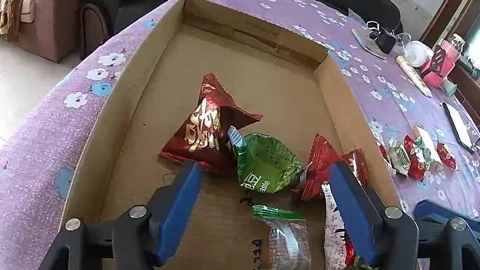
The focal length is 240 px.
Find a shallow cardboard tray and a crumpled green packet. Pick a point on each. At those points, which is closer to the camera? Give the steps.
Shallow cardboard tray: at (347, 101), depth ~ 25.5 cm
Crumpled green packet: at (269, 167), depth ~ 14.4 cm
Depths: 14.4 < 25.5
Closer: crumpled green packet
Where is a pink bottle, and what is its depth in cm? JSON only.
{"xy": [441, 65], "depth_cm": 56.3}
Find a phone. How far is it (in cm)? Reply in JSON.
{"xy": [461, 124], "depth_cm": 47.4}
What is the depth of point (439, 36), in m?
1.486
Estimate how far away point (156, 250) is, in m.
0.057
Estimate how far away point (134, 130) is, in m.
0.149
